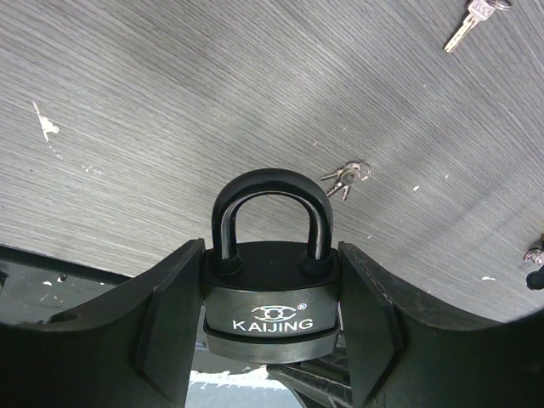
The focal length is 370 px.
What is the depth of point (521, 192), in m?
0.366
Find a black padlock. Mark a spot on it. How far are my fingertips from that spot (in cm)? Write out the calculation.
Where the fingertips would meet: at (267, 250), depth ≈ 14.9 cm
Black padlock: at (269, 299), depth ≈ 12.7 cm
Ahead = object depth − fingertip depth = 12.7 − 14.9 = -2.2 cm
Right of the fingertips ≈ 0.1 cm
Down from the fingertips ≈ 1.4 cm
Straight-line distance = √(ahead² + right² + down²) = √((-2.2)² + 0.1² + 1.4²) = 2.6 cm
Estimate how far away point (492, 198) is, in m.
0.360
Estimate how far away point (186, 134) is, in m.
0.232
